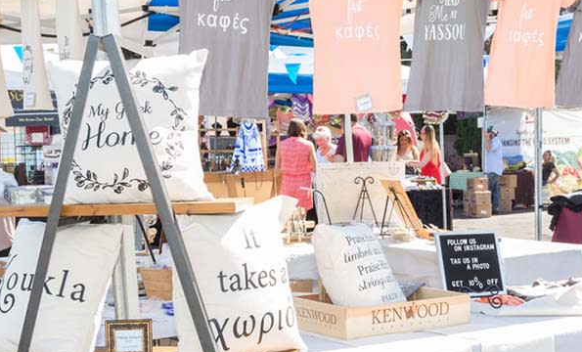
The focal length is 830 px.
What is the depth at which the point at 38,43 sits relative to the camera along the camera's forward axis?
16.1 feet

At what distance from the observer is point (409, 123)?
12.2m

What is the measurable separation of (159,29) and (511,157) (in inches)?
488

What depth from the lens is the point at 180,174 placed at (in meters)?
2.21

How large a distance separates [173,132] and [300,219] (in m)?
3.37

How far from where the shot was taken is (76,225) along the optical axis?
2290 millimetres

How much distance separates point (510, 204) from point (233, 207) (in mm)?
15856

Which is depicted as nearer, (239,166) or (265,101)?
(265,101)

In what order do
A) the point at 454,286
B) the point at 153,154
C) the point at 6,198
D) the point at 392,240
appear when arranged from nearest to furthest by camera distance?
the point at 153,154 < the point at 454,286 < the point at 392,240 < the point at 6,198

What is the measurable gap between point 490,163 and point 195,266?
16.4 meters

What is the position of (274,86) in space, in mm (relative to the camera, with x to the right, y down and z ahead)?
(-235, -1222, 11416)

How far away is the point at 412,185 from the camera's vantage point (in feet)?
33.7

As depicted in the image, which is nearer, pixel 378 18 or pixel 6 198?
pixel 378 18

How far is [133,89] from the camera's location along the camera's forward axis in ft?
7.29

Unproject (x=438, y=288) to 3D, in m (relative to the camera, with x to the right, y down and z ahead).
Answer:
(0.67, 0.51, 3.78)

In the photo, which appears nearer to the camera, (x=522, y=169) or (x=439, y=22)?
(x=439, y=22)

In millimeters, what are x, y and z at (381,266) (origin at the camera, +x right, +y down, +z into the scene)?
(354, 356, 3251)

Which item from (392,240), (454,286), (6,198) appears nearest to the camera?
(454,286)

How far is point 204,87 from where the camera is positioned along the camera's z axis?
402 centimetres

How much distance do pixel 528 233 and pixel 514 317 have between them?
10.0 meters

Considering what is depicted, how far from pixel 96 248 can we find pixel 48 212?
16 cm

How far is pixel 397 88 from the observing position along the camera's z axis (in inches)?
175

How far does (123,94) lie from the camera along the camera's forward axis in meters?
2.12
